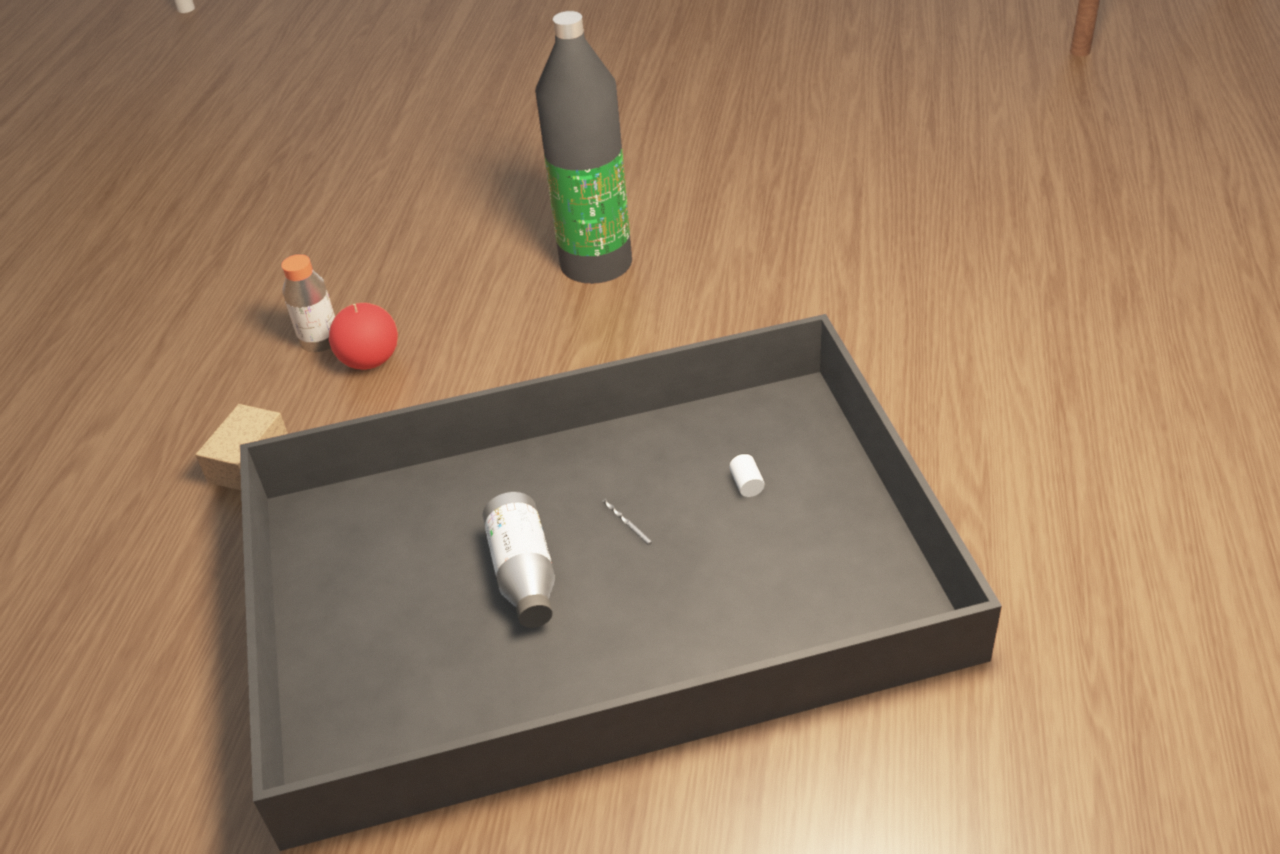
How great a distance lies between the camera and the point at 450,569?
1.190m

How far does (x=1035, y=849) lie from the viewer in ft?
3.122

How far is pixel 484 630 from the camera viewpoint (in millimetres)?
1135

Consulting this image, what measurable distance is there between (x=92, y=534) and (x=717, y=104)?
3.297 feet

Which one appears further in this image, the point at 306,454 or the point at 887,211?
the point at 887,211

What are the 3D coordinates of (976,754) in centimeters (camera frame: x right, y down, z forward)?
(26.8, 26.1, 101.3)

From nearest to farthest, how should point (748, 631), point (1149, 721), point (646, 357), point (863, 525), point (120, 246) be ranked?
point (1149, 721)
point (748, 631)
point (863, 525)
point (646, 357)
point (120, 246)

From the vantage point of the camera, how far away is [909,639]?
1.023m

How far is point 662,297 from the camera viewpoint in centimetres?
147.2

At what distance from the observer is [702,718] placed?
3.353 feet

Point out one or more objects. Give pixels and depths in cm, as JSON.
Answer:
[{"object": "bottle", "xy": [307, 303], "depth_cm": 139.8}]

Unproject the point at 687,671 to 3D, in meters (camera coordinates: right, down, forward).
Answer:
(0.041, 0.209, 1.087)

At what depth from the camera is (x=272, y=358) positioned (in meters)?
1.442

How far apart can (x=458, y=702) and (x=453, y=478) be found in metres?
0.270

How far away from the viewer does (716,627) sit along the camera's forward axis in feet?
3.670

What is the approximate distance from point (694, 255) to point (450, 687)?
65.3cm

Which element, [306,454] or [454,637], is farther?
[306,454]

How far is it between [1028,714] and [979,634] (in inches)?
2.94
